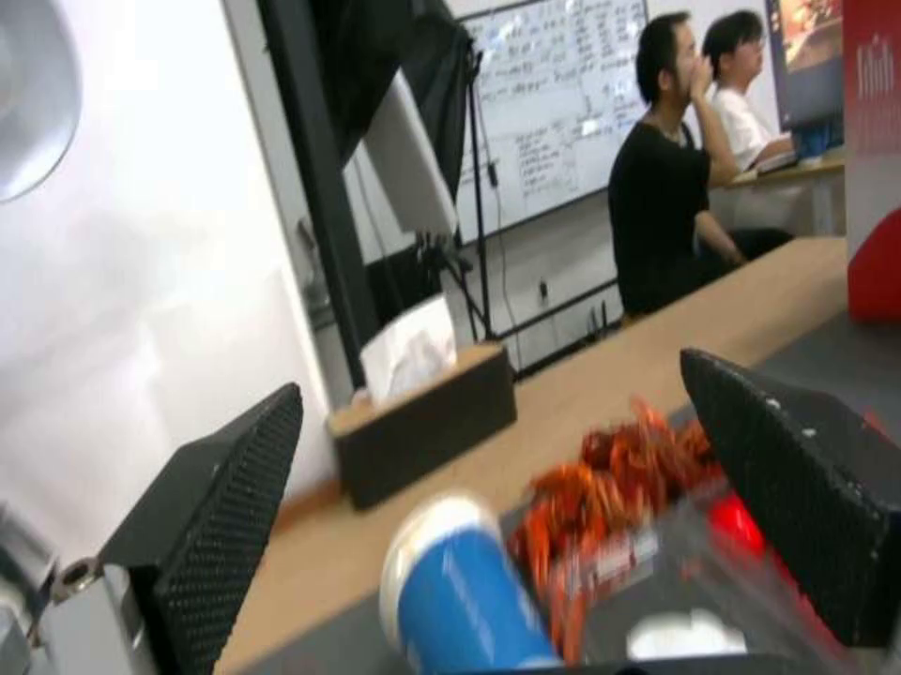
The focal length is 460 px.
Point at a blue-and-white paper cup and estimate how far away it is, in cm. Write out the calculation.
Pixel: (458, 610)
Opposite edges: (386, 631), (515, 573)
Size in the image = sqrt((515 - 386)^2 + (631 - 573)^2) = 141 px
Real size: about 8.0 cm
Distance from the camera = focal length * real size / size in the image = 460 * 8.0 / 141 = 26.1 cm
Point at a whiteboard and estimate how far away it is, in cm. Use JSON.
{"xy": [558, 87], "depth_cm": 260.4}
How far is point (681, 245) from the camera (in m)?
1.762
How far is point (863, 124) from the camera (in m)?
0.475
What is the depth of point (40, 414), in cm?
50.2
